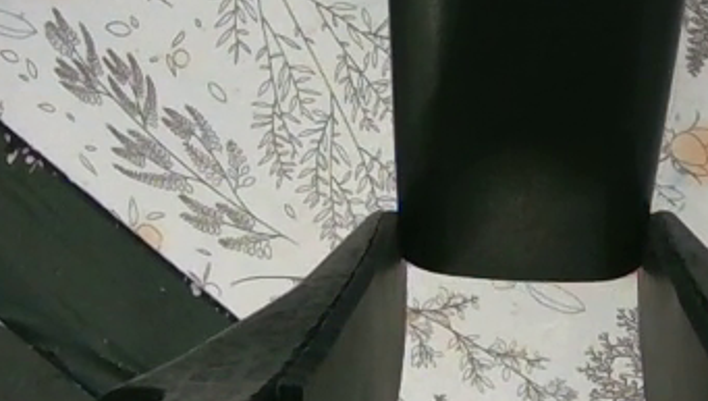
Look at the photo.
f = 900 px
Input: What's nearer the camera in this picture, the spot at pixel (518, 52) or the spot at pixel (385, 32)?
Output: The spot at pixel (518, 52).
Input: closer to camera: the spot at pixel (451, 5) or the spot at pixel (287, 200)?
Output: The spot at pixel (451, 5).
Input: From the camera, how far is the spot at pixel (480, 375)?
Output: 0.320 m.
Input: Tell me the distance from the viewpoint to the spot at pixel (133, 121).
Output: 0.328 m.
Input: Looking at this photo, what's the depth of the spot at pixel (673, 25)?
Output: 0.112 m.
